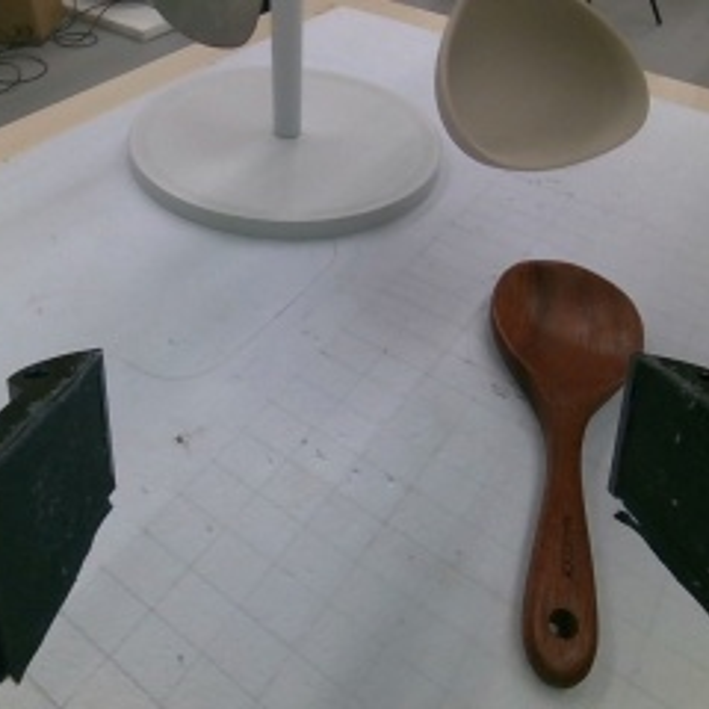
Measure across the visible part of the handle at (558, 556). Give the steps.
True size ~ 1.9 cm
Opposite edges: (533, 556), (589, 556)
Apparent size = 589 - 533 = 56 px
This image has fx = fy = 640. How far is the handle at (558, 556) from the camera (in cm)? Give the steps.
Depth = focal length * true size / apparent size = 640 * 1.9 / 56 = 21.7 cm
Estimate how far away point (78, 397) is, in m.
0.088
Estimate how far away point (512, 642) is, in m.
0.217
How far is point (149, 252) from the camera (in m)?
0.356
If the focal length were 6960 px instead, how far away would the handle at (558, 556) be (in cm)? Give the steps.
Depth = focal length * true size / apparent size = 6960 * 1.9 / 56 = 236.1 cm
